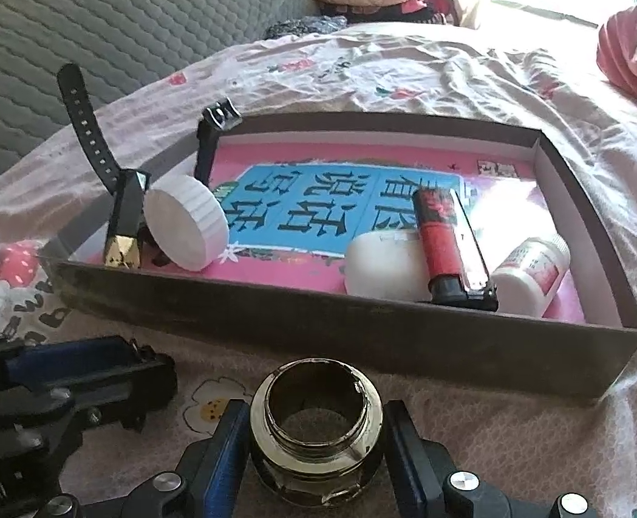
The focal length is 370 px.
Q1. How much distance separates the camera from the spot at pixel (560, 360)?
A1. 4.2 inches

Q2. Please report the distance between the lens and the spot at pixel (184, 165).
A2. 12.3 inches

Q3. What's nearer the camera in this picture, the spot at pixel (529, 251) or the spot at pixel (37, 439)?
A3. the spot at pixel (37, 439)

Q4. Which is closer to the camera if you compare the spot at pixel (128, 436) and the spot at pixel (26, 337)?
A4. the spot at pixel (128, 436)

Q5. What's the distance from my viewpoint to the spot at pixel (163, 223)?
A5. 7.2 inches

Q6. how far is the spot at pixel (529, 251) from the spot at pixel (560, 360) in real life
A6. 1.9 inches

